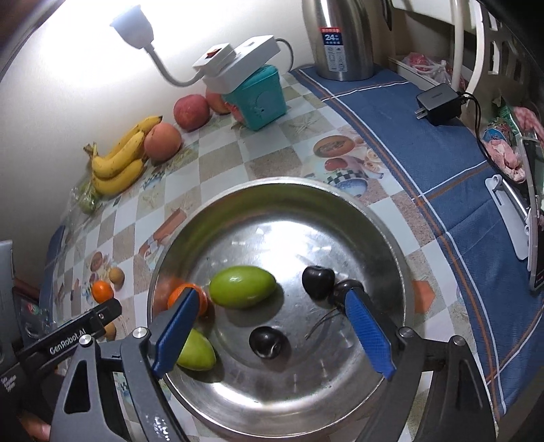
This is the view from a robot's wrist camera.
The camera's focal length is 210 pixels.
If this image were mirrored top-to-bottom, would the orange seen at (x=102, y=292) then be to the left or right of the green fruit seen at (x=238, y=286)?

left

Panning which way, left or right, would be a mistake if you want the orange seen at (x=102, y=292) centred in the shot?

right

